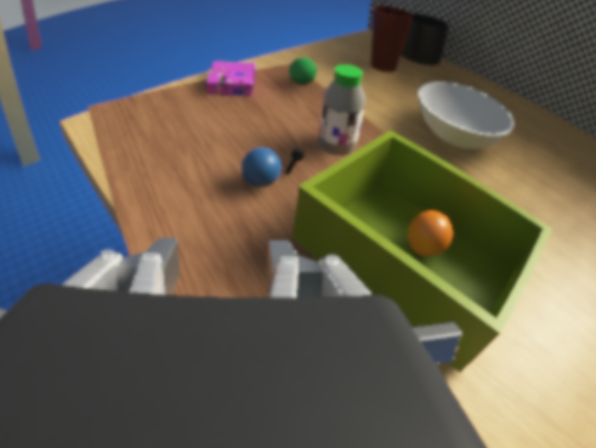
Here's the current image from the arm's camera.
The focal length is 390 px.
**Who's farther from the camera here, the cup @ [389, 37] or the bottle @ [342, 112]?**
cup

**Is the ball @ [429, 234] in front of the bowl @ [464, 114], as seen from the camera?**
yes

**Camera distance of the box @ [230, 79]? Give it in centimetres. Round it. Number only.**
51

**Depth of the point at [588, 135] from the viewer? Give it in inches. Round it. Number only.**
22

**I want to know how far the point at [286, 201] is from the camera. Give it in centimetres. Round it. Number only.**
38

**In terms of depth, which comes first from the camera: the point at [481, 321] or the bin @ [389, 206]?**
point at [481, 321]

